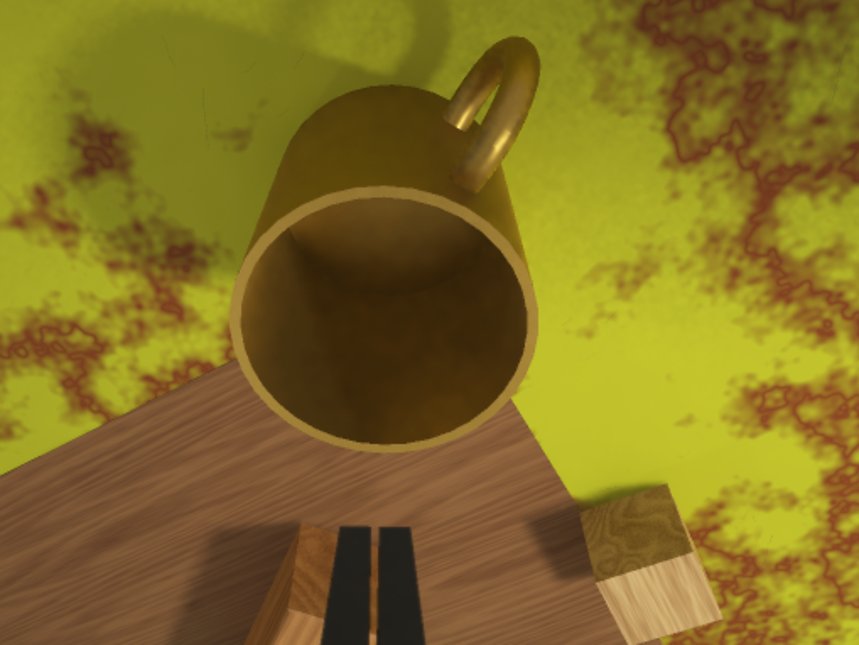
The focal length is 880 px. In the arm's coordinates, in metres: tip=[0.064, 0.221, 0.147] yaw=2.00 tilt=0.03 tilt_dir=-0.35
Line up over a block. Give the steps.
Block: at (299, 607)
Where the gripper would land: (395, 145)
Gap right in the image ≈ -0.034 m
Gap up in the image ≈ -0.179 m
Image right, in the arm's axes = (cos(yaw), sin(yaw)) = (cos(2.00), sin(2.00)) = (-0.416, 0.909)
Image up, in the arm's axes = (-sin(yaw), cos(yaw)) = (-0.909, -0.416)
Move = gap right · image right + gap up · image up = -0.034 · (-0.416, 0.909) + (-0.179) · (-0.909, -0.416) = (0.177, 0.044) m
New position = tip + move = (0.064, 0.221) + (0.177, 0.044) = (0.241, 0.265) m
Distance to move = √(0.177² + 0.044²) = 0.182 m
Lined up before the move (within 0.02 m)? 0.182 ≥ 0.02, so no
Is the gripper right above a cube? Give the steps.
Cube: at (648, 566)
Where the gripper would land: (395, 145)
Gap right in the image ≈ 0.104 m
Gap up in the image ≈ -0.158 m
Image right, in the arm's axes = (cos(yaw), sin(yaw)) = (cos(2.00), sin(2.00)) = (-0.416, 0.909)
Image up, in the arm's axes = (-sin(yaw), cos(yaw)) = (-0.909, -0.416)
Move = gap right · image right + gap up · image up = 0.104 · (-0.416, 0.909) + (-0.158) · (-0.909, -0.416) = (0.100, 0.160) m
New position = tip + move = (0.064, 0.221) + (0.100, 0.160) = (0.164, 0.381) m
Distance to move = √(0.100² + 0.160²) = 0.189 m
Lined up (within 0.02 m)? 0.189 ≥ 0.02, so no
